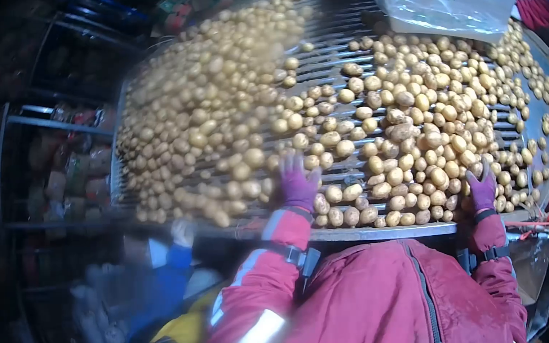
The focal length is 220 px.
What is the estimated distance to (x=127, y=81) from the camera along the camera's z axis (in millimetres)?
1053

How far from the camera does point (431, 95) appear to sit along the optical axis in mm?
469

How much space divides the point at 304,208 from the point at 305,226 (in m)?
0.047

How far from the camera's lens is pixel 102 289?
7.780 feet

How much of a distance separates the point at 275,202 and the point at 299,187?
146 millimetres

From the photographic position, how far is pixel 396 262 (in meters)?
0.276

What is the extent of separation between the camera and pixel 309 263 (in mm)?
430

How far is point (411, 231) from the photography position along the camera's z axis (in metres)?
0.453

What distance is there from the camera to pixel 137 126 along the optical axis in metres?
0.767

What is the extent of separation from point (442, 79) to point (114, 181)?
1.549 meters

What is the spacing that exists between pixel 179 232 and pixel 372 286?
0.686 m

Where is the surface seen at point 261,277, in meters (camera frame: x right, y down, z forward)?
(-0.023, 0.193, 0.371)

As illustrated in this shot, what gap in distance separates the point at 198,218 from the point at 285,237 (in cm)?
48.3

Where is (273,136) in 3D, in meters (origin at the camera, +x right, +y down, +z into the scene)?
(-0.002, -0.111, 0.695)

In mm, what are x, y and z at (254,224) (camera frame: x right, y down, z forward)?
(-61, 162, 661)

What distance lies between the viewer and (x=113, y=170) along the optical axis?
1.044 metres

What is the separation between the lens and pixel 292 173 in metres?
0.526

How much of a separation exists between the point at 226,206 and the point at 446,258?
24.71 inches
